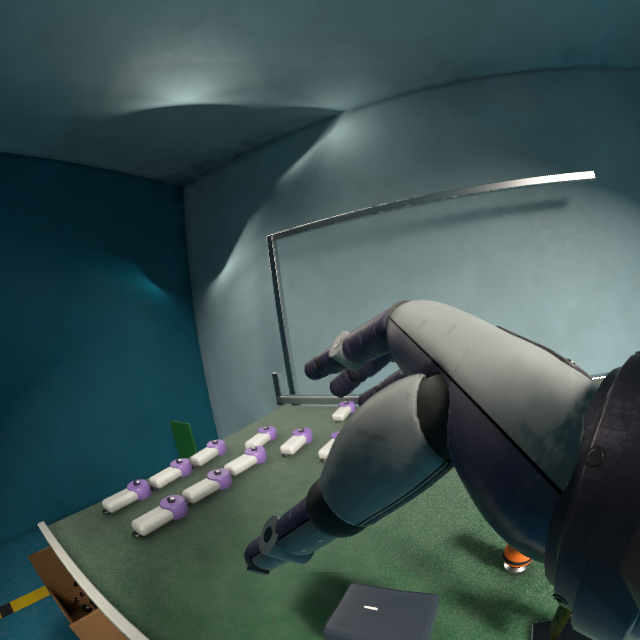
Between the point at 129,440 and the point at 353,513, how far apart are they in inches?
113.25

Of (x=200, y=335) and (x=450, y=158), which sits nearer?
(x=450, y=158)

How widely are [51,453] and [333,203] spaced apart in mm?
2867

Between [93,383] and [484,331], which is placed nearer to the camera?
[484,331]

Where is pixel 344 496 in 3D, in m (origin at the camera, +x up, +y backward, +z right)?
(-0.052, -0.085, 0.007)

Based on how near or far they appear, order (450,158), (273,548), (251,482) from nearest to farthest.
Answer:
(273,548), (251,482), (450,158)

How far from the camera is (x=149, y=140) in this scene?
205.0cm

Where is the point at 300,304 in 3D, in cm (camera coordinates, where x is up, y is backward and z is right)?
(12.4, -256.2, -15.6)

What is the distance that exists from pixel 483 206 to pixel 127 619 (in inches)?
96.84

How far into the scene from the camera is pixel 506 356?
0.216ft

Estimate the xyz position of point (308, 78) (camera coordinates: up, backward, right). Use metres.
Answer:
(1.620, -1.733, -0.077)

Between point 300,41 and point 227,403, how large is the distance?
308.1 cm

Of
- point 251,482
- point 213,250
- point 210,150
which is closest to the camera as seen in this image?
point 251,482

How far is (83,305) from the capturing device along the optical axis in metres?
2.055

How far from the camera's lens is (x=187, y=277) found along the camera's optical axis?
10.158 ft

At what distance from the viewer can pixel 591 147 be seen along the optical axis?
1.421 meters

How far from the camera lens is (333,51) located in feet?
4.848

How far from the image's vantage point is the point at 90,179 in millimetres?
2096

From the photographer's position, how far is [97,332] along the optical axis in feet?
7.059

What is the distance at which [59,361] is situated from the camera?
1.821m

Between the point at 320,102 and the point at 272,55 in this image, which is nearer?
the point at 272,55

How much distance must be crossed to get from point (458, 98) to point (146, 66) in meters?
2.095

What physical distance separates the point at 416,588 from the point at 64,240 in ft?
9.359
